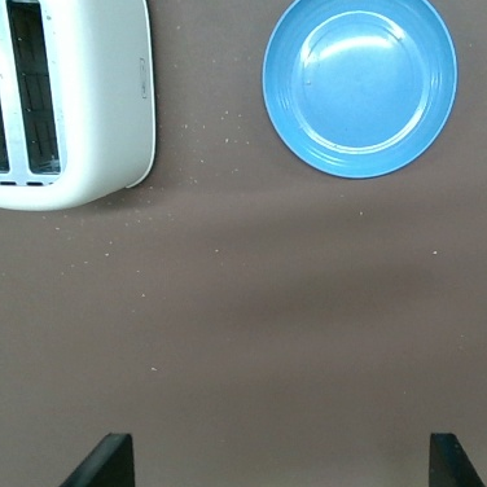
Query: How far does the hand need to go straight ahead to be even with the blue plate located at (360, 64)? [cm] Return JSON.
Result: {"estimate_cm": 38.0}
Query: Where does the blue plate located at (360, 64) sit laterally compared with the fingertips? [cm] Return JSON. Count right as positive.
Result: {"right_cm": 5.7}
